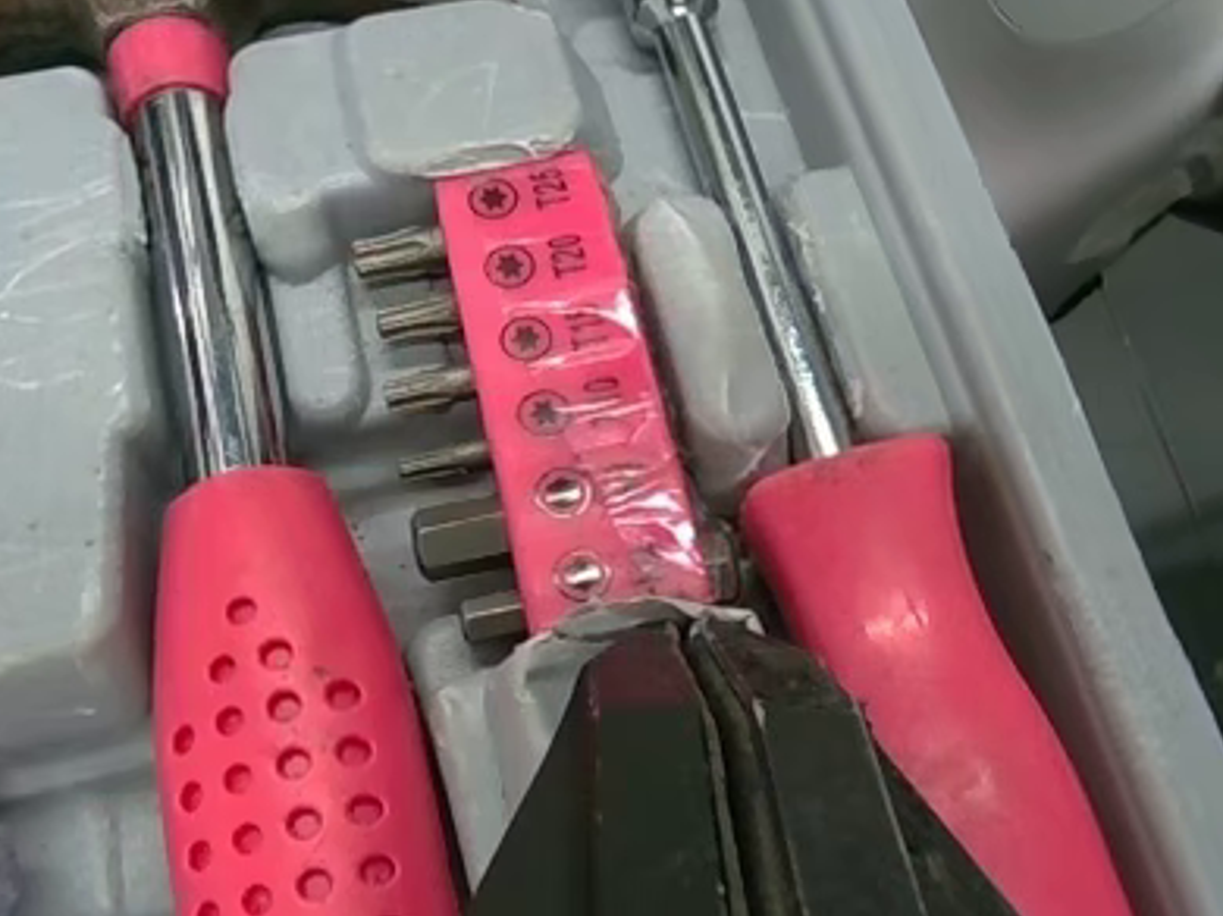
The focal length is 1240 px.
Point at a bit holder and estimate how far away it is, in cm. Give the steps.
Pixel: (553, 387)
Edges: (481, 410), (655, 370)
Span in pixels = sqrt((655 - 481)**2 + (410 - 370)**2) = 179 px
Actual span ~ 1.6 cm
Distance from the camera = focal length * actual span / span in pixels = 1240 * 1.6 / 179 = 11.1 cm
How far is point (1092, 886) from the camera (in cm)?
9.0
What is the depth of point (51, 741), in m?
0.105
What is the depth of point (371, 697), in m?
0.098
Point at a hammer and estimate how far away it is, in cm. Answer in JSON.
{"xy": [199, 324], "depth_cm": 11.4}
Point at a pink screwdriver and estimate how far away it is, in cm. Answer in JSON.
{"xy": [954, 666], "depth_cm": 9.7}
